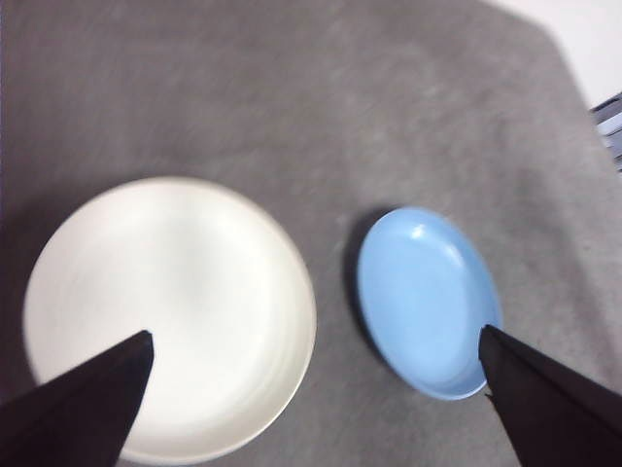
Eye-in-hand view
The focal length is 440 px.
Question: From where this photo was taken, how far away is the white plate at (170, 315)? In millimeters, please.
Answer: about 332 millimeters

Question: What is the distance that the fingertips are from the blue plate at (428, 301)? In millimeters, please.
Answer: about 375 millimeters

Question: What side-to-side motion aligns the claw with the white plate at (170, 315)? In millimeters, please.
Answer: 112 millimeters left

